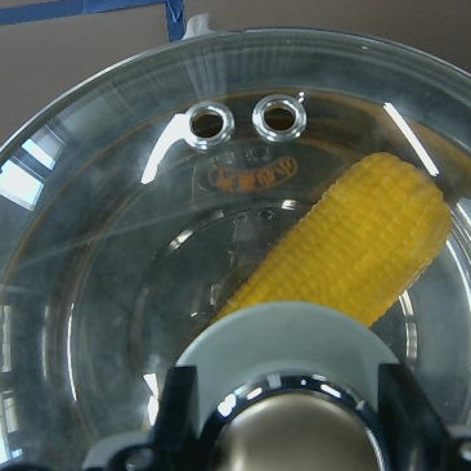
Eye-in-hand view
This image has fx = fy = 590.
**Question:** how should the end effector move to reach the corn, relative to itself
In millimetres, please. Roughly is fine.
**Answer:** Right by 40 mm, up by 34 mm and forward by 73 mm.

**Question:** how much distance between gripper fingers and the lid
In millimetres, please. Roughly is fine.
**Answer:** 129 mm.

